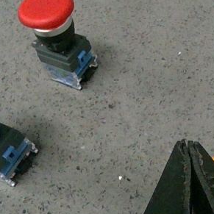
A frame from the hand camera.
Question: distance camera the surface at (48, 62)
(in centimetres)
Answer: About 24 cm

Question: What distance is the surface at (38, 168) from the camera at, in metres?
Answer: About 0.22 m

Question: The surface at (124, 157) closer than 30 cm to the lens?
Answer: Yep

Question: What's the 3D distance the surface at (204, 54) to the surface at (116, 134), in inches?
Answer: About 4 in

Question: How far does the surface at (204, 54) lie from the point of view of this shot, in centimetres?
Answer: About 25 cm

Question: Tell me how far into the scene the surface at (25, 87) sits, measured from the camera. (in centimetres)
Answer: About 27 cm

